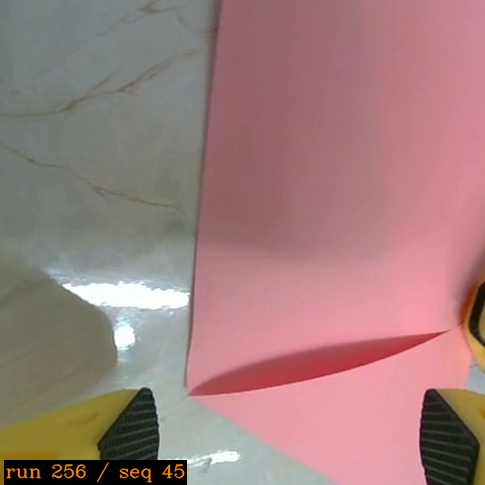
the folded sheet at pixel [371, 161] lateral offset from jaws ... 0.7 in to the right.
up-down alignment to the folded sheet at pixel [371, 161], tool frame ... 1.3 in up.
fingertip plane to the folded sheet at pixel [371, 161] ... 1.6 in.
